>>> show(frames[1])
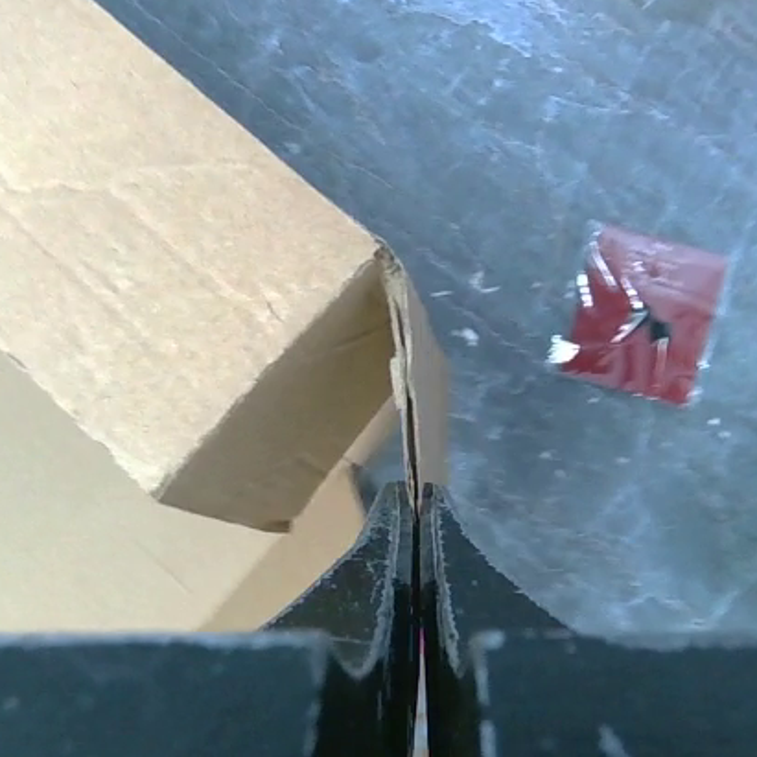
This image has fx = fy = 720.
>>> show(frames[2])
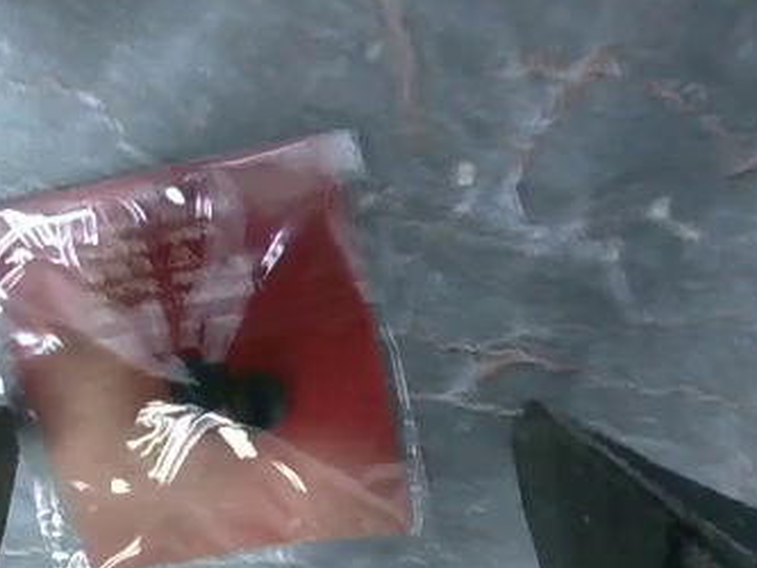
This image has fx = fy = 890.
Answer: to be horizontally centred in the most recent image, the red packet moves right.
